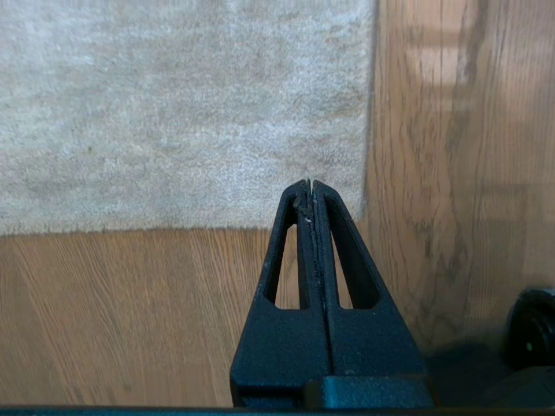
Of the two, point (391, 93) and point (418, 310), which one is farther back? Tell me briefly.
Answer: I'd go with point (418, 310).
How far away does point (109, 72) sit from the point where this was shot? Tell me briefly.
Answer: Maybe 43.5 cm.
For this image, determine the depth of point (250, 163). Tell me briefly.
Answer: The depth is 46.0 cm.
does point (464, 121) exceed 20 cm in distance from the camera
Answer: Yes
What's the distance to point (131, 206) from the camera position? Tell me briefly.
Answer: Maybe 49.3 cm.
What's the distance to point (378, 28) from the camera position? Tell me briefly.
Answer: It's 41.7 cm away.
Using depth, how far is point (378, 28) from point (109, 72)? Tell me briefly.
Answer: 31.0 cm or so.
